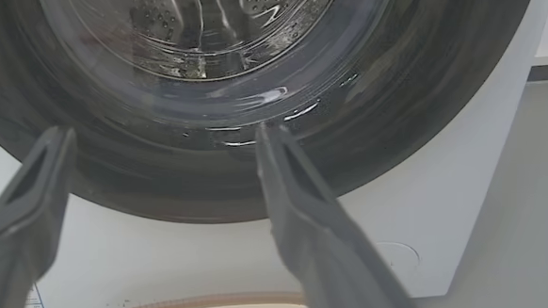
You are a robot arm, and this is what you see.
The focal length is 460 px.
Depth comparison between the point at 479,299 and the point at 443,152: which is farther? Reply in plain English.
Of the point at 479,299 and the point at 443,152, the one with the larger depth is the point at 479,299.
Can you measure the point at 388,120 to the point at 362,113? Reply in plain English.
From the point at 388,120 to the point at 362,113 it is 2.4 cm.
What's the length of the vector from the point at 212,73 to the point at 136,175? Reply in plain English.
The direct distance between the point at 212,73 and the point at 136,175 works out to 12.8 cm.
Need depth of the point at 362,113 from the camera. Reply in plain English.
From the lens, the point at 362,113 is about 45.0 cm away.
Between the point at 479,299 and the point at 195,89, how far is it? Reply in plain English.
The distance from the point at 195,89 to the point at 479,299 is 52.8 cm.
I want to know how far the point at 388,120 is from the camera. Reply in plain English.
Looking through the camera, the point at 388,120 is about 45.2 cm away.
